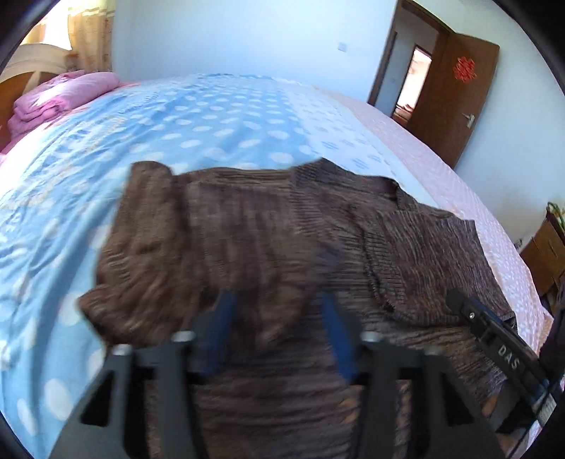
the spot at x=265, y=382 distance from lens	98 mm.
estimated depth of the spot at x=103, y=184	193 mm.
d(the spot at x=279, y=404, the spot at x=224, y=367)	36 mm.
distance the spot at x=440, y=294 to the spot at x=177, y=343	213 mm.
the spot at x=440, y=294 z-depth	157 mm.
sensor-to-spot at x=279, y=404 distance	91 mm.
